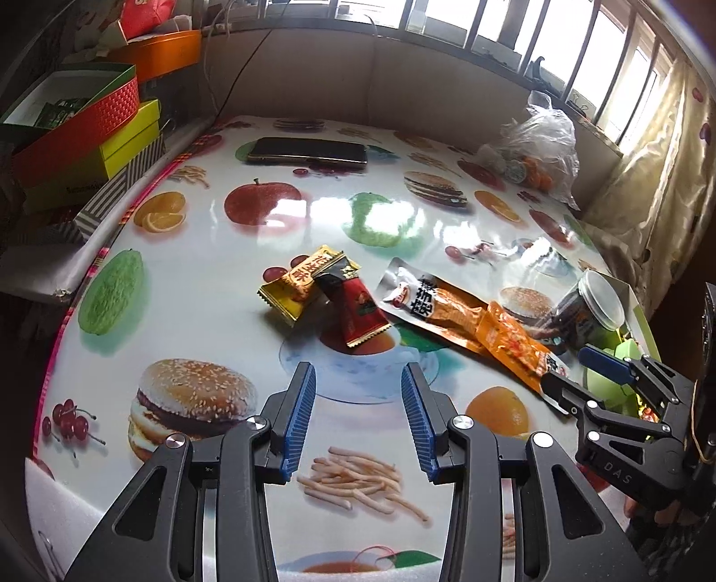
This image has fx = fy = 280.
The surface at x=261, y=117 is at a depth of 43.2 centimeters.
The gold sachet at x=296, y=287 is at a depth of 18.3 centimeters.
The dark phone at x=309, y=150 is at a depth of 33.0 centimeters.
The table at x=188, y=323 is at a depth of 17.2 centimeters.
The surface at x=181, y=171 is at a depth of 28.0 centimeters.
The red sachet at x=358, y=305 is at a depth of 19.0 centimeters.
